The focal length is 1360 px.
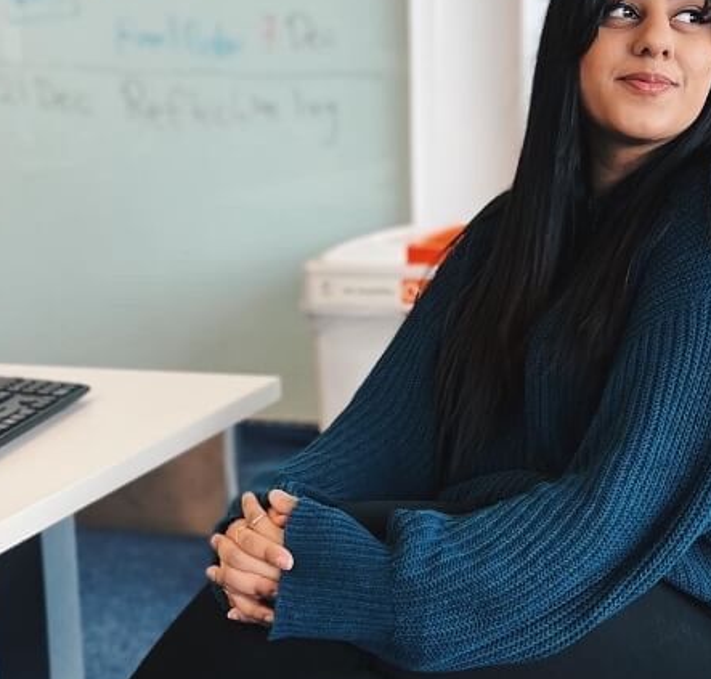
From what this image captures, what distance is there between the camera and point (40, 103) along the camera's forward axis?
11.8ft

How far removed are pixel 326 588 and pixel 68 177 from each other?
2.62 meters

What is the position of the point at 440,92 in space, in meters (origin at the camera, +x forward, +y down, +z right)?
(3.14, -0.57, 0.20)

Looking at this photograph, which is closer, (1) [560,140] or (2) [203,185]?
(1) [560,140]

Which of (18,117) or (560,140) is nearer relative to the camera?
(560,140)

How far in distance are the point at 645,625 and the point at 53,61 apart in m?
2.76

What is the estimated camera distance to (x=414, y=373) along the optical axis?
1.47 metres

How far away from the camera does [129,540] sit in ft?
10.2

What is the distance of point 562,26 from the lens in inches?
53.5

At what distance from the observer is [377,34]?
3.22 meters

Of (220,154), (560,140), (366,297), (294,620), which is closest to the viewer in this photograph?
(294,620)

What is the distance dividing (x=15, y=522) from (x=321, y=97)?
7.22 ft

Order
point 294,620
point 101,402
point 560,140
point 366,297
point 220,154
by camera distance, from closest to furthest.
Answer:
point 294,620 → point 560,140 → point 101,402 → point 366,297 → point 220,154

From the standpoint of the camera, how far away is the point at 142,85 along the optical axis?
3464 mm

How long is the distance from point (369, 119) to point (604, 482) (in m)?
2.24

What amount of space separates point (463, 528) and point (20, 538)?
42cm

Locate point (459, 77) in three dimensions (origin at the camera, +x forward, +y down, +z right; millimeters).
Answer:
(3112, -595, 239)

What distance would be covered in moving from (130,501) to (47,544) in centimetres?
126

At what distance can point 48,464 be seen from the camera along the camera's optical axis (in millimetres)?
1423

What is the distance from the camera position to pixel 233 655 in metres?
1.23

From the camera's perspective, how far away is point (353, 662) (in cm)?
122

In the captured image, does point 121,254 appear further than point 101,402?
Yes

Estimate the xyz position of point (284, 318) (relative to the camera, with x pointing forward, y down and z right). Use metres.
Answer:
(3.48, -0.05, -0.18)
